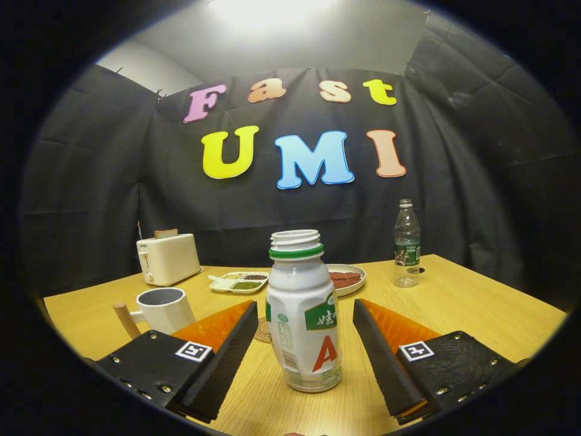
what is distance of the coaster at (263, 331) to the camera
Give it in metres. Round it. From where the picture was taken, the coaster at (263, 331) is about 0.28 m away.
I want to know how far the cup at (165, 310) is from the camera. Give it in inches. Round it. From the lens, the cup at (165, 310) is about 7 in away.
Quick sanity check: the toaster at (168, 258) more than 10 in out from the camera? Yes
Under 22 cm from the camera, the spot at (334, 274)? No
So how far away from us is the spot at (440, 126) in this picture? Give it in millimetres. Seen from the camera, the spot at (440, 126) lies at a depth of 689 mm.
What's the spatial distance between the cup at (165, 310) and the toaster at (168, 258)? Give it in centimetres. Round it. Measured point to point, the cup at (165, 310) and the toaster at (168, 258) are 44 cm apart.
